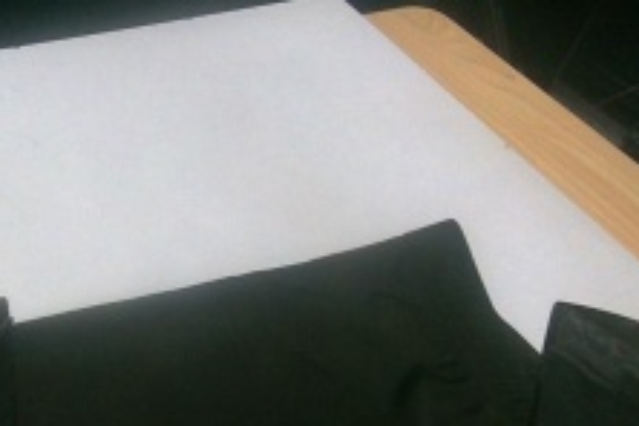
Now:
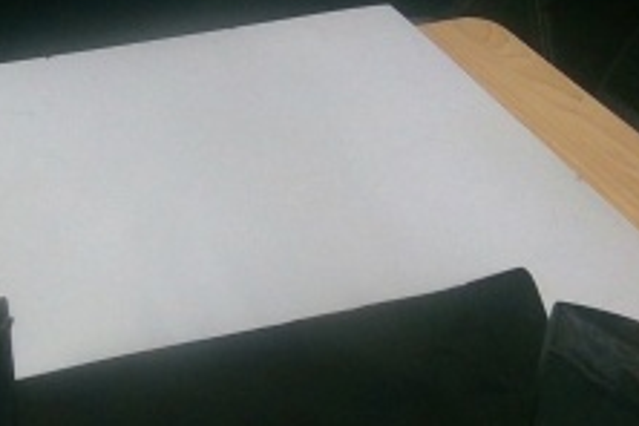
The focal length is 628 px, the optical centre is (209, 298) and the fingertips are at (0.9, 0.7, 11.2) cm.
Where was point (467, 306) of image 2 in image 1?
[403, 254]
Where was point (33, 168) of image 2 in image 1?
[5, 147]
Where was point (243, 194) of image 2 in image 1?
[200, 165]
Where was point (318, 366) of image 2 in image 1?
[269, 311]
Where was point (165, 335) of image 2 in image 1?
[133, 287]
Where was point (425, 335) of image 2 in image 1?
[365, 280]
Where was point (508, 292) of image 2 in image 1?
[439, 240]
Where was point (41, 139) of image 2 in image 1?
[13, 121]
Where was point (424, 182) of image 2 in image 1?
[366, 151]
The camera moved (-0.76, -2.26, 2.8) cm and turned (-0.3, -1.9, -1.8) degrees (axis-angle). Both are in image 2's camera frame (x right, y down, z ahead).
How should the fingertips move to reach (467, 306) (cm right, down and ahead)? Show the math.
In image 1: (403, 254)
Lens distortion: small
Without the rotation = (403, 254) rotated by (0.3, 1.9, 1.8) degrees = (427, 257)
Parallax in y = 257 - 306 = -49 px
Pixels from centre = 257 - 298 = -41 px
Depth = (focal length * move down - pixels from centre * move ahead) / parallax = (628 * (-2.26) - (-41) * 2.8) / (-49) = (-1419.28 - (-114.8)) / (-49) = -1304.48 / (-49) = 26.6 cm
Right of the camera = (x - centre x) * depth / focal length = (467 - 209) * 26.6 / 628 = 10.9 cm
Down from the camera = (y - centre y) * depth / focal length = (306 - 298) * 26.6 / 628 = 0.3 cm
Offset = (right, down, depth) - fingertips = (10.9, 0.3, 26.6) - (0.9, 0.7, 11.2) = (10.0, -0.4, 15.4) cm
Between the fingers? no
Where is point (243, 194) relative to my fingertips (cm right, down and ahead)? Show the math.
In image 1: (200, 165)
Lens distortion: small
Without the rotation = (200, 165) rotated by (0.3, 1.9, 1.8) degrees = (225, 162)
Parallax in y = 162 - 194 = -32 px
Pixels from centre = 162 - 298 = -136 px
Depth = (focal length * move down - pixels from centre * move ahead) / parallax = (628 * (-2.26) - (-136) * 2.8) / (-32) = (-1419.28 - (-380.8)) / (-32) = -1038.48 / (-32) = 32.5 cm
Right of the camera = (x - centre x) * depth / focal length = (243 - 209) * 32.5 / 628 = 1.8 cm
Down from the camera = (y - centre y) * depth / focal length = (194 - 298) * 32.5 / 628 = -5.4 cm
Offset = (right, down, depth) - fingertips = (1.8, -5.4, 32.5) - (0.9, 0.7, 11.2) = (0.9, -6.1, 21.3) cm
Between the fingers? no
